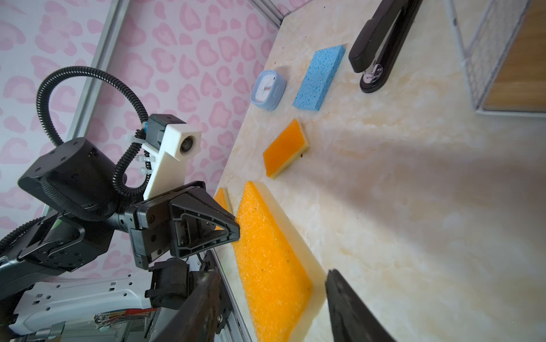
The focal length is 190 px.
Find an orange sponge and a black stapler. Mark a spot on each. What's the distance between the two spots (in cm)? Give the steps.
Orange sponge: at (291, 144), depth ~ 39.2 cm
Black stapler: at (385, 30), depth ~ 26.1 cm
Gap across the image ~ 17.3 cm
Depth gap = 39.2 - 26.1 = 13.1 cm
Total distance = sqrt(gap across the image**2 + depth gap**2) = sqrt(17.3**2 + 13.1**2) = 21.7 cm
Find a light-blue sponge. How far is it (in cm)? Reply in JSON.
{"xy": [327, 58], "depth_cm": 38.1}
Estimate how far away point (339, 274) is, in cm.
8.8
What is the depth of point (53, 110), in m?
0.494
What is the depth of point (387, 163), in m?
0.249
